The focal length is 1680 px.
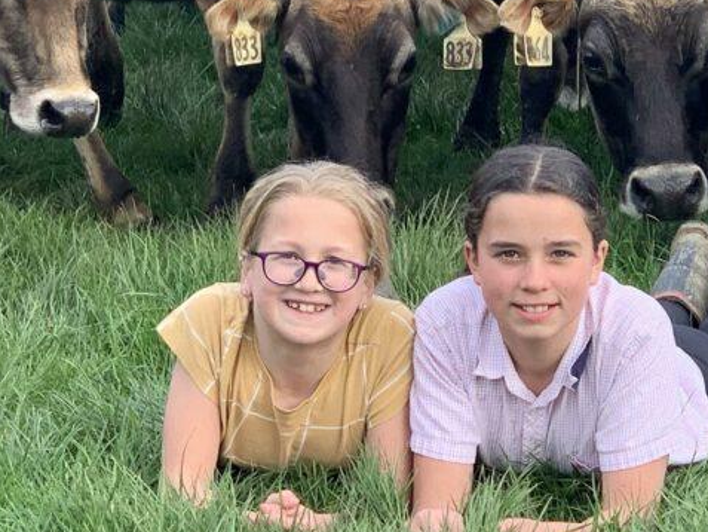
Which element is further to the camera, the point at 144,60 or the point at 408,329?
the point at 144,60

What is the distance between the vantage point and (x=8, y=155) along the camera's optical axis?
779 centimetres

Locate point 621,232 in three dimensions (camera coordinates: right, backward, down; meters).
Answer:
(0.96, -6.02, -0.12)

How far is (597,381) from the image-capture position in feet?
13.1

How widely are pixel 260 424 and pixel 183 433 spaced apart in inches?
8.0

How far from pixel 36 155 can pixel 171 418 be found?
402 centimetres

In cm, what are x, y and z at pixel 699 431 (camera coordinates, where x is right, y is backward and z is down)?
(84, -404, 40)

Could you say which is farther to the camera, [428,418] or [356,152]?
[356,152]

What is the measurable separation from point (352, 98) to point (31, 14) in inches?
52.7

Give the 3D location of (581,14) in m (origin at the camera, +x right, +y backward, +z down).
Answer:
(0.90, -6.56, -0.99)

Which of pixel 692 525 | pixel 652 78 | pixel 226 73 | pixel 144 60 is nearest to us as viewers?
pixel 692 525

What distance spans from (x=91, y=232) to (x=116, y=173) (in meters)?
1.00

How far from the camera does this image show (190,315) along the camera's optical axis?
4.14 metres

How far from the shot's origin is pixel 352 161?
20.7 feet

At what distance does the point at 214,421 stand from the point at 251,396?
11 centimetres

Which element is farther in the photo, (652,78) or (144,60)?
(144,60)

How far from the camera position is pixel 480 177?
13.2ft

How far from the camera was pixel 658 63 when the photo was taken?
6.30 m

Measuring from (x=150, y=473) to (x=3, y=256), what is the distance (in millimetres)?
1950

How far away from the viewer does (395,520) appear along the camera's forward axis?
386 centimetres

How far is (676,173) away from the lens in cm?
598

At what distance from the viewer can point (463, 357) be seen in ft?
13.3

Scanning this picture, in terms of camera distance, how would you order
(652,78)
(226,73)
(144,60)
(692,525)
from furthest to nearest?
(144,60) > (226,73) > (652,78) > (692,525)
